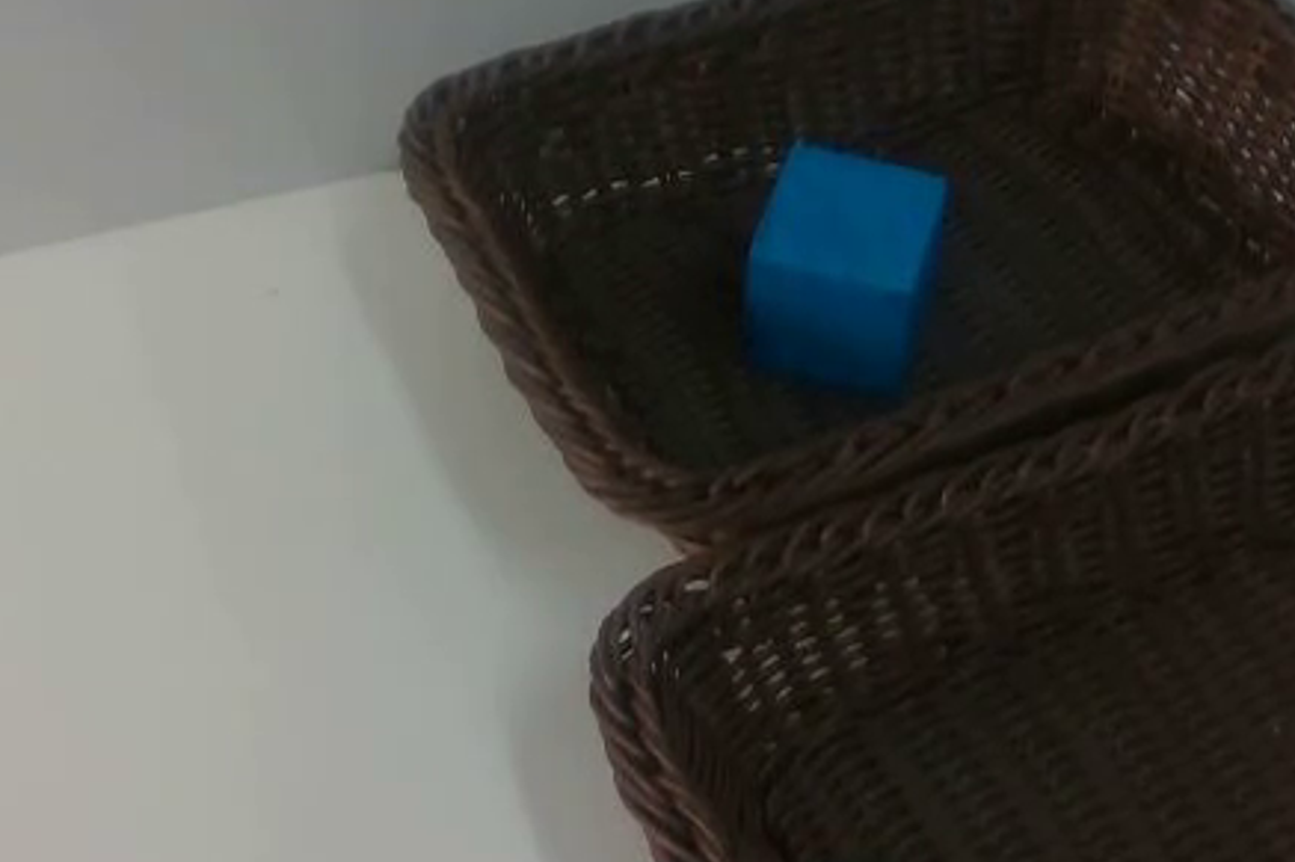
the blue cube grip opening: 2 inches.
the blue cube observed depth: 21 inches.
